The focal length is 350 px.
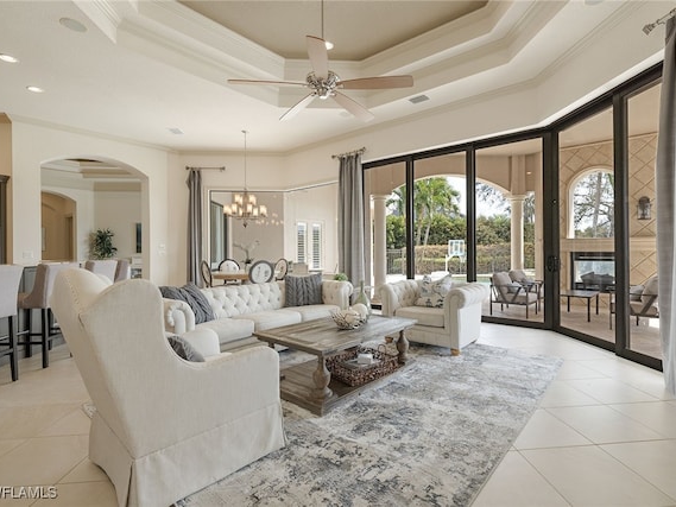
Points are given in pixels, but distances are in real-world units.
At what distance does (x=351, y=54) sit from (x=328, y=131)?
1.99m

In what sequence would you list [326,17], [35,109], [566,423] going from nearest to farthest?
1. [566,423]
2. [326,17]
3. [35,109]

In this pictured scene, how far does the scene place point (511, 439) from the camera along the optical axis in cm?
210

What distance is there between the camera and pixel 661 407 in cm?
245

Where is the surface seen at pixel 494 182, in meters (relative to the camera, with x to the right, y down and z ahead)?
(2.45, -1.11, 5.36)

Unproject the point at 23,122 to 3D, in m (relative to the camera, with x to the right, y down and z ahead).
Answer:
(-4.88, -2.03, 5.72)

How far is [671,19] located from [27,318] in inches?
266

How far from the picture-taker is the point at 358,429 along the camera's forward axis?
2.30 meters

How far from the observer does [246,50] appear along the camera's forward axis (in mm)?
4402

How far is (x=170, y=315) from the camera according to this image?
10.1 feet

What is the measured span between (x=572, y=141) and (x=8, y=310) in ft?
21.9

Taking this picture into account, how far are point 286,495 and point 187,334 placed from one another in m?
1.44

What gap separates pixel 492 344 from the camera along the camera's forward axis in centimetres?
419

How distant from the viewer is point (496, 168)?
17.7 ft

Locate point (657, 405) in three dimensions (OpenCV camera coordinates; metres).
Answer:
(2.38, 1.13, 2.49)

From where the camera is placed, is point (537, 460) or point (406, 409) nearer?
point (537, 460)

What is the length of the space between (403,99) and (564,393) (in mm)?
4151

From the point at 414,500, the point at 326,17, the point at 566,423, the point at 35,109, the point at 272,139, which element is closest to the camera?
the point at 414,500

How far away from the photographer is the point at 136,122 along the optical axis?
5985 millimetres

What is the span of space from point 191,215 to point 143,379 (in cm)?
647

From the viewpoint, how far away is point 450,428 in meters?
2.28

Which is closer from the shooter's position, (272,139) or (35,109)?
(35,109)

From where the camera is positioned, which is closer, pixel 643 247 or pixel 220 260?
pixel 643 247
